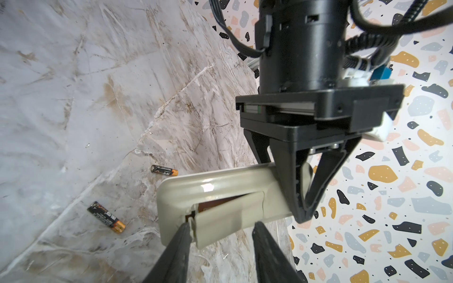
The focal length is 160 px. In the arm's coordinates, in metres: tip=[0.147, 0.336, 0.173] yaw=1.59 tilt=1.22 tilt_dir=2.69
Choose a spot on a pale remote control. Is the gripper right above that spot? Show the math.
Pale remote control: at (220, 186)
Going straight down, the gripper lands at: (196, 231)
Gap right in the picture ≈ 0.006 m
Gap up in the picture ≈ 0.027 m
Picture right, in the arm's axes = (cos(yaw), sin(yaw)) = (cos(1.59), sin(1.59)) = (-0.019, 1.000)
Picture up, in the arm's axes = (-sin(yaw), cos(yaw)) = (-1.000, -0.019)
Move = gap right · picture right + gap up · picture up = 0.006 · (-0.019, 1.000) + 0.027 · (-1.000, -0.019) = (-0.027, 0.005) m
Target = tip + move = (0.147, 0.336) + (-0.027, 0.005) = (0.120, 0.341) m
Distance to move = √((-0.027)² + 0.005²) = 0.027 m
Lined up (within 0.02 m)? 0.027 ≥ 0.02, so no
